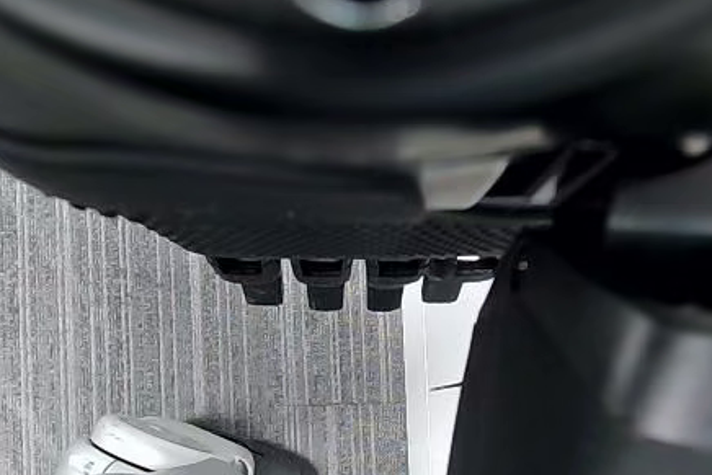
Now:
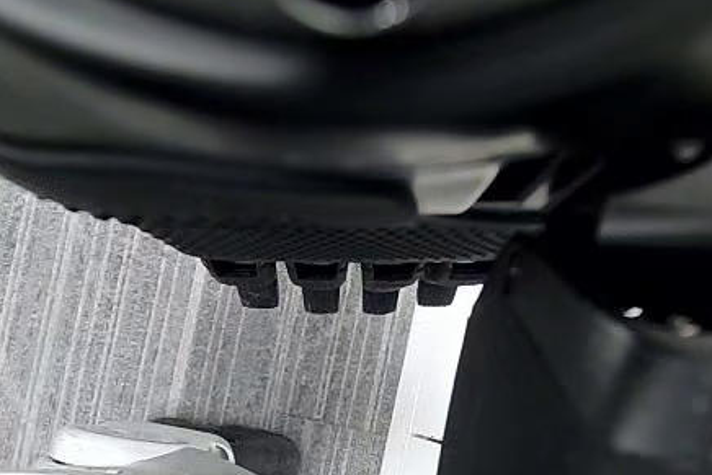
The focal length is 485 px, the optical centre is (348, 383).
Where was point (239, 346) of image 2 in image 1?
[248, 353]
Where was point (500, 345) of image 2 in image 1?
on the gripper
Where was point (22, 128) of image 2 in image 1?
on the gripper
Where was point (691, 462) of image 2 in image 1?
on the gripper
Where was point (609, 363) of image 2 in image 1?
on the gripper
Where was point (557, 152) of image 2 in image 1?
on the gripper
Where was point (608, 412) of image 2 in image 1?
on the gripper
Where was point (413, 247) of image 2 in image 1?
on the gripper
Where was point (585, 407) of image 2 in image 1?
on the gripper
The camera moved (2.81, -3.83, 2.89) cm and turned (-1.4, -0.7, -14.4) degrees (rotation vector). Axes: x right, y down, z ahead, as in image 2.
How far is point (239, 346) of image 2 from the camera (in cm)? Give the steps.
In image 1: (248, 353)
Lens distortion: small
Without the rotation = (248, 353) rotated by (1.4, 0.7, 14.4) degrees = (266, 318)
Shift in y = 318 - 346 = -28 px
Pixels from centre = 318 - 383 = -65 px
Depth = (focal length · move down - pixels from centre · move ahead) / shift = (485 · (-3.83) - (-65) · 2.89) / (-28) = (-1857.55 - (-187.85)) / (-28) = -1669.7 / (-28) = 59.6 cm
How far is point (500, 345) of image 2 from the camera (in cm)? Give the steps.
In image 1: it moves with the camera, so can't triangulate
Estimated depth ≈ 5.5 cm
